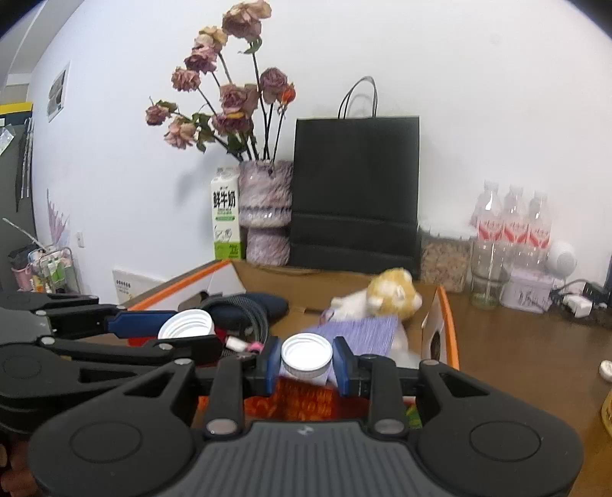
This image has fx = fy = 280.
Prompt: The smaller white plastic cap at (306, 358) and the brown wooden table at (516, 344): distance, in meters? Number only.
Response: 0.365

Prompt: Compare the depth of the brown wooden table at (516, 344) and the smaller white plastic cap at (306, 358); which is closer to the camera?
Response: smaller white plastic cap

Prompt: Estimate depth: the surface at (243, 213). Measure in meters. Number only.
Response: 0.620

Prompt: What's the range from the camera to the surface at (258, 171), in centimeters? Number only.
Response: 56.7

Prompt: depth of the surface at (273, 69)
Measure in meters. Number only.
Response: 0.432

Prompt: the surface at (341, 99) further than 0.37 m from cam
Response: Yep

